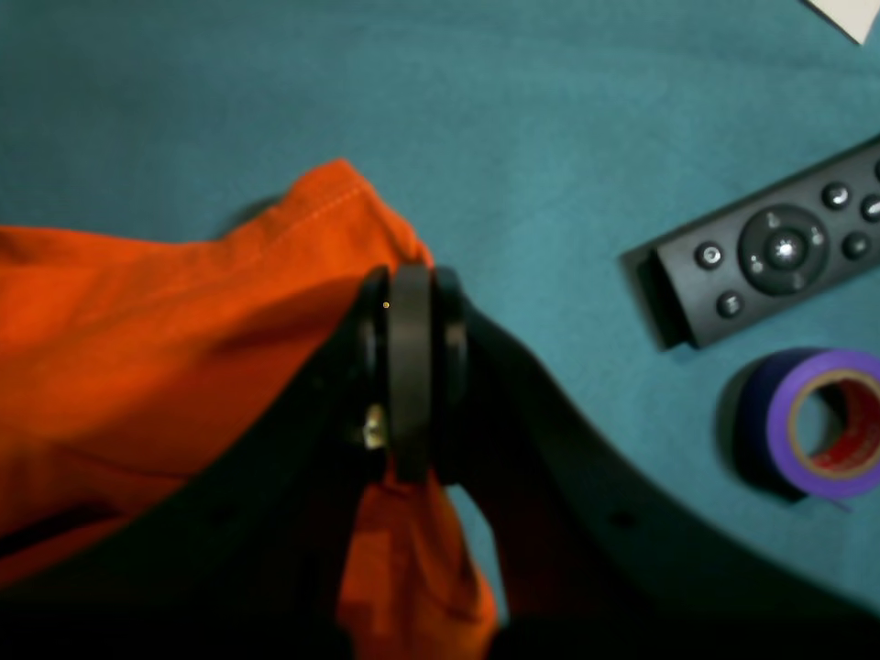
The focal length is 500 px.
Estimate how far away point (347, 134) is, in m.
0.169
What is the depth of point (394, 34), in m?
0.169
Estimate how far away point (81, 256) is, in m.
0.144
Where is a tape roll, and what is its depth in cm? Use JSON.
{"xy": [844, 470], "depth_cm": 16.9}
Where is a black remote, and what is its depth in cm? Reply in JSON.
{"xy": [848, 214], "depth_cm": 16.8}
